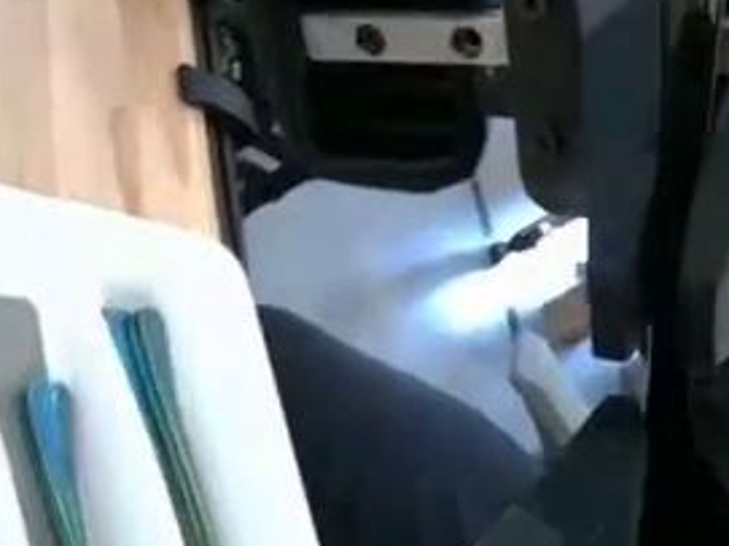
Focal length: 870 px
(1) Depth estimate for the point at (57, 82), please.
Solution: 0.465 m
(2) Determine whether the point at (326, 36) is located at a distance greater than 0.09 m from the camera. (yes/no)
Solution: yes
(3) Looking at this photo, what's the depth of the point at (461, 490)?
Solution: 0.704 m
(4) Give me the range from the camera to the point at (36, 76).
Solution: 0.456 m
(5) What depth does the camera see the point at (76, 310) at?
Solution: 0.401 m
